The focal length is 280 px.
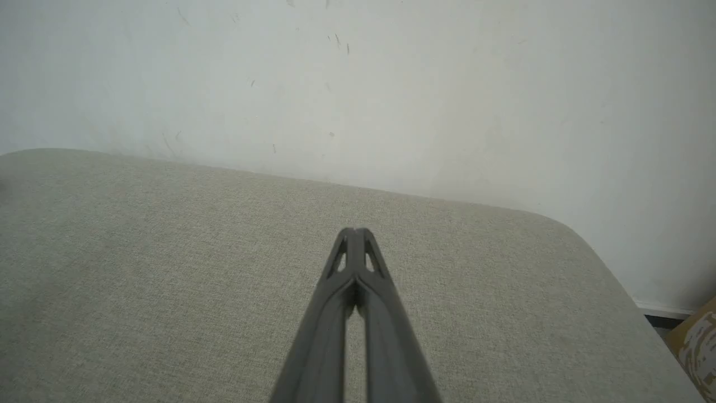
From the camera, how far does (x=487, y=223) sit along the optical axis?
16.45 inches

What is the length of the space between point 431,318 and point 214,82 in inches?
21.84

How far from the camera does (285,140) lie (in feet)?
1.889

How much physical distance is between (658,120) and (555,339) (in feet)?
1.496

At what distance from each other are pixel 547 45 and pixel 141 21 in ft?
2.269

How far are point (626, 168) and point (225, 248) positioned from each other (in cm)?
68.6

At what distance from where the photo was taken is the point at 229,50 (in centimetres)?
49.0

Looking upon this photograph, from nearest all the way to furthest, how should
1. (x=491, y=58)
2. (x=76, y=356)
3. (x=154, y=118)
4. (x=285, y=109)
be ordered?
(x=76, y=356) < (x=491, y=58) < (x=285, y=109) < (x=154, y=118)

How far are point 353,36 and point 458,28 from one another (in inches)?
6.48

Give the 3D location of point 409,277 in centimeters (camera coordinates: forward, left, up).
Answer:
(29.8, -5.7, -8.2)

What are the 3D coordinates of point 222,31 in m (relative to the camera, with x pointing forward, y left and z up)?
(0.472, 0.231, 0.296)

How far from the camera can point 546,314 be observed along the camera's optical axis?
280mm

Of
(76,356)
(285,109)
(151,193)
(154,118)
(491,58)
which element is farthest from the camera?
(154,118)

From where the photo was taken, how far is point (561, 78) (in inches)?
16.90

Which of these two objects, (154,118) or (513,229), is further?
(154,118)

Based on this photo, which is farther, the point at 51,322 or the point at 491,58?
the point at 491,58

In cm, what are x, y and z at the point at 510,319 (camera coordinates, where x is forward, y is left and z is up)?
(26.9, -15.2, -11.7)

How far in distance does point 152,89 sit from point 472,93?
0.626 meters

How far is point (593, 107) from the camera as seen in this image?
44.5 cm

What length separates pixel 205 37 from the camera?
48.3cm

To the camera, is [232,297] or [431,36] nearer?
[232,297]

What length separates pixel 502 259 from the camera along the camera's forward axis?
0.344 m

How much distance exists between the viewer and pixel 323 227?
355 mm
